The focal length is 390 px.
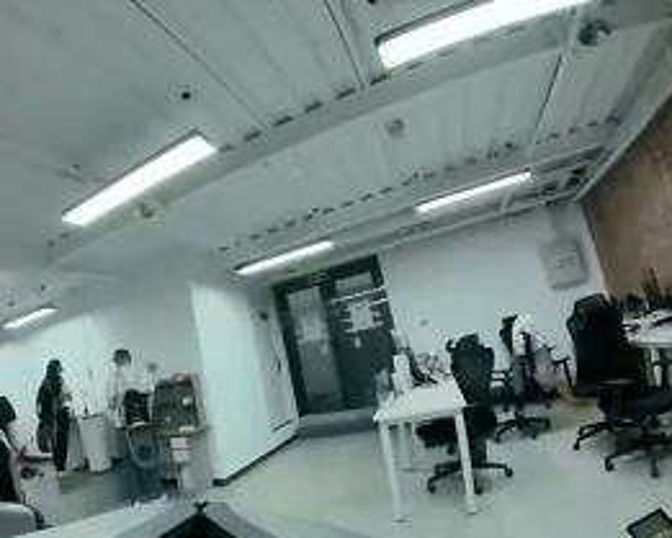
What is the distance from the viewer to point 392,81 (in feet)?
8.46

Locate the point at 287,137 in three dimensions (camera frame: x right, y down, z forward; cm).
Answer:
(-31.3, -92.8, 271.7)

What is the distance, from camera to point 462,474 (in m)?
3.13

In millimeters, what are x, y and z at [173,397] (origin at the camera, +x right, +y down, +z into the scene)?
(-1757, 1443, 3904)

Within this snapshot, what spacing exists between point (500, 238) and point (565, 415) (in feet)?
7.85

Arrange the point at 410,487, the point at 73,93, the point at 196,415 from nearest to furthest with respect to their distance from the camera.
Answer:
the point at 73,93
the point at 410,487
the point at 196,415

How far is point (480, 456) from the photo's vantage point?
307.9cm

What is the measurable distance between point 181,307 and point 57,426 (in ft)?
7.01

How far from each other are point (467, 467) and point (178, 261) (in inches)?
139.82

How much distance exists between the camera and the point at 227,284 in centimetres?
500.1

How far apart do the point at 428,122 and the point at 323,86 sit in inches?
48.62

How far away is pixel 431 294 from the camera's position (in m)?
5.47

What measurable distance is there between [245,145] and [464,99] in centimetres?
179.8

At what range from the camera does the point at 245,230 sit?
15.029 feet

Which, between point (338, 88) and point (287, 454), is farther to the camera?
point (287, 454)

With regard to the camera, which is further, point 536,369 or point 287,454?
point 287,454

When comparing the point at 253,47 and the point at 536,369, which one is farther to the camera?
the point at 536,369

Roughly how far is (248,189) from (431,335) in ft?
10.54

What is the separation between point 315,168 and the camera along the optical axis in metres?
3.64

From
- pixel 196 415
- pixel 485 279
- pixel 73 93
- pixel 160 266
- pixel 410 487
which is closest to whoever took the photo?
pixel 73 93

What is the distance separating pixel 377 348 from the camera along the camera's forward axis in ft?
17.76

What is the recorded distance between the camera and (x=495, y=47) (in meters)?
2.44

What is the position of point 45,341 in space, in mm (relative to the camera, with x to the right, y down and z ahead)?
(-4061, 975, 4391)
